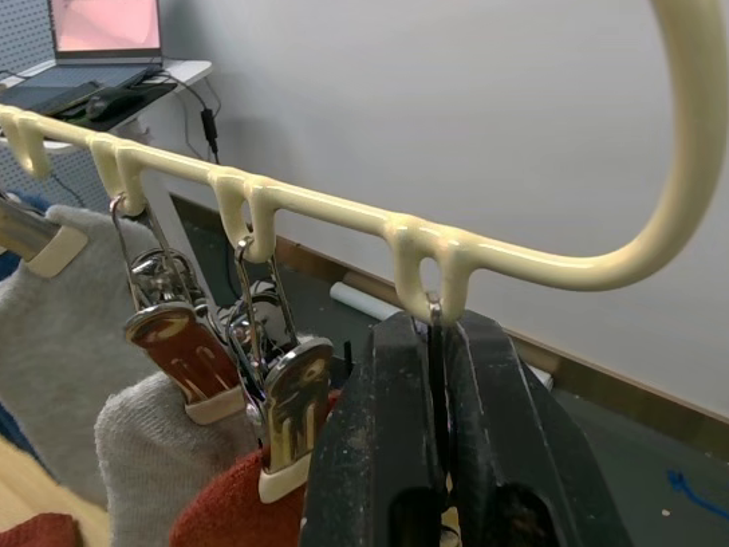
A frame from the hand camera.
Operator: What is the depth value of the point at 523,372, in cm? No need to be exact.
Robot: 7 centimetres
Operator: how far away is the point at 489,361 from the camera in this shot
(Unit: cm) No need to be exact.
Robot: 7 centimetres
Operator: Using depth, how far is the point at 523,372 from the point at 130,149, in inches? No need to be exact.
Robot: 4 inches
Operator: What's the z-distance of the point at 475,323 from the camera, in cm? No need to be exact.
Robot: 8 centimetres
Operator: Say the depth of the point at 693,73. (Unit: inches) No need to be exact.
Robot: 3 inches
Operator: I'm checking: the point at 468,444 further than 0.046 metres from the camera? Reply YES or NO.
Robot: YES
